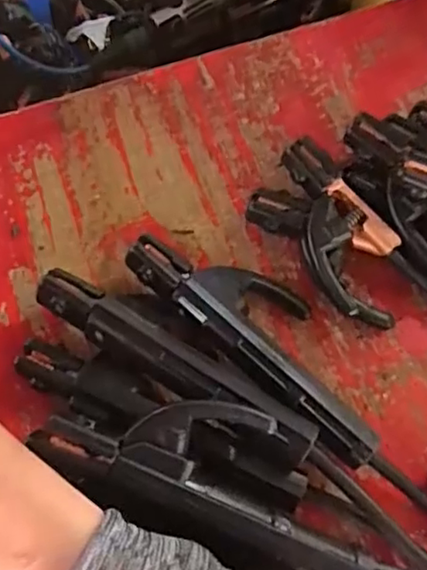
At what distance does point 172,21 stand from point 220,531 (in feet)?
1.785

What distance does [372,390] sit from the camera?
0.440 metres

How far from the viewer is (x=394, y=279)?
1.517 ft

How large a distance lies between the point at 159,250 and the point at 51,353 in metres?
0.100

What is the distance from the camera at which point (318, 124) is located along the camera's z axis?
0.498 metres

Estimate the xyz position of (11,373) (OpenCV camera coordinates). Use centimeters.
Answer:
(-14.0, 6.1, 42.5)

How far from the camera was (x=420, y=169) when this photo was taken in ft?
1.380

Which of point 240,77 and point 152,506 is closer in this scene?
point 152,506

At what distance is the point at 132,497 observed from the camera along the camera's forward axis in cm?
35.8

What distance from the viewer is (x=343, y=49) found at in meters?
0.520

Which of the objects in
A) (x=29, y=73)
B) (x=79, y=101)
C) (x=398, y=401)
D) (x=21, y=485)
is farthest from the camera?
(x=29, y=73)

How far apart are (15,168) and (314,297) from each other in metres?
0.250

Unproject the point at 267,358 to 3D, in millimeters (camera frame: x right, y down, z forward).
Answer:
(33, 46, 401)

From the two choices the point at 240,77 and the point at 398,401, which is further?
the point at 240,77

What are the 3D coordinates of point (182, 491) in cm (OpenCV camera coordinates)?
(-1.8, 11.4, 35.6)

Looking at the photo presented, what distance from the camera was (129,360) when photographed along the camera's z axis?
15.83 inches

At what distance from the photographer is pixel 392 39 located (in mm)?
521

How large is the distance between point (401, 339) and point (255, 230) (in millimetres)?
128

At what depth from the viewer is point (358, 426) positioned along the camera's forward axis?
0.396 metres

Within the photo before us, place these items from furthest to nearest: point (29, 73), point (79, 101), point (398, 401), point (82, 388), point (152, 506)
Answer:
point (29, 73) > point (79, 101) > point (398, 401) > point (82, 388) > point (152, 506)

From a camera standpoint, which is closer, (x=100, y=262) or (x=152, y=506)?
(x=152, y=506)

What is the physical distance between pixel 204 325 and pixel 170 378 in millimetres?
40

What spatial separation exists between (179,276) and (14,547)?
0.609ft
